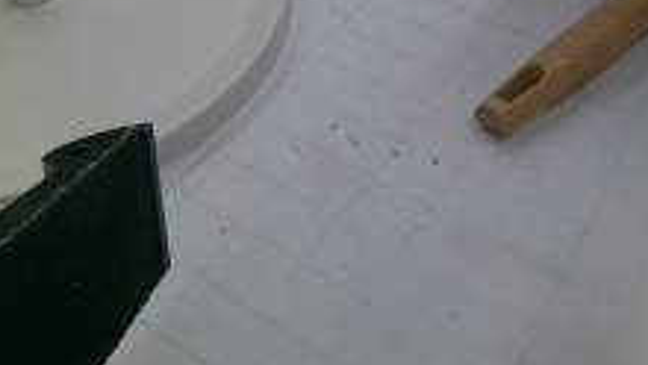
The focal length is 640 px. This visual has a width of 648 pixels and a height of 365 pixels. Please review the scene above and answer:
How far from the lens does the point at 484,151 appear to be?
0.229 m

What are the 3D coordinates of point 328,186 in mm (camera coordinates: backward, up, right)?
(-223, -1, 2)

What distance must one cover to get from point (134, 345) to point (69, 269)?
0.121m

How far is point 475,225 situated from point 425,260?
22mm

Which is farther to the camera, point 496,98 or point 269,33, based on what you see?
point 269,33

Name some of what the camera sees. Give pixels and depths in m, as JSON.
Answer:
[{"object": "handle", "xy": [578, 48], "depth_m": 0.233}]

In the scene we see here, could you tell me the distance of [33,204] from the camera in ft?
0.253

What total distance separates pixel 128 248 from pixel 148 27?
187 millimetres

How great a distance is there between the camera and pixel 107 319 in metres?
0.089

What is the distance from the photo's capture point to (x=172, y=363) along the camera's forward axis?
7.48 inches

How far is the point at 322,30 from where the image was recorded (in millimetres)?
271

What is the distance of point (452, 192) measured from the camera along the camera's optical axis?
21.8 centimetres

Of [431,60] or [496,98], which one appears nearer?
[496,98]

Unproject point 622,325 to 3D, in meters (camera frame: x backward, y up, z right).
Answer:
(-0.187, -0.043, 0.090)

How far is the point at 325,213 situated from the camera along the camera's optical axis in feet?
0.711

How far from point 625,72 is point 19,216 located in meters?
0.240

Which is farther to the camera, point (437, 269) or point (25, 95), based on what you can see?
point (25, 95)

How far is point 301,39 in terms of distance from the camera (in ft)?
0.880
